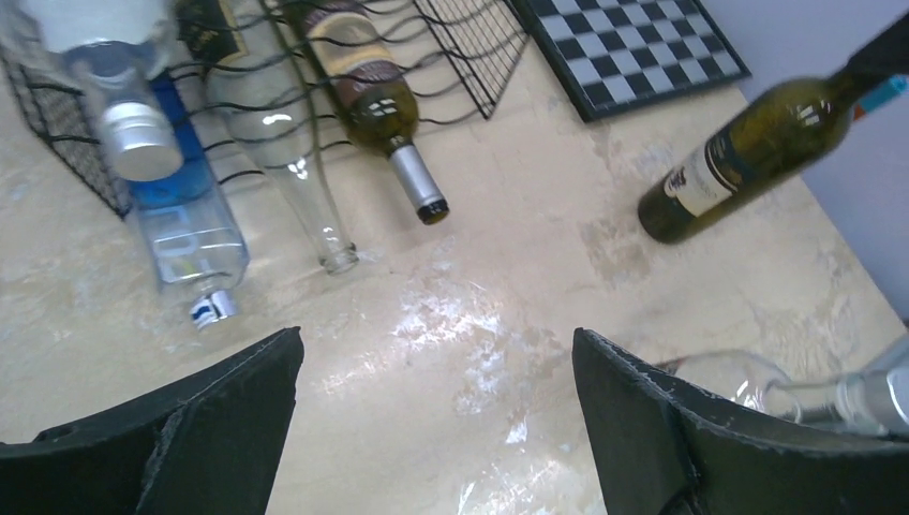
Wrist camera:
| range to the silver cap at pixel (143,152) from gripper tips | 20.5 cm |
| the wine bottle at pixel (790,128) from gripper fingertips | 37.7 cm |
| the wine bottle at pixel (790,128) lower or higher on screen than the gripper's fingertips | higher |
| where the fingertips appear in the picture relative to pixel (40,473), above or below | above |
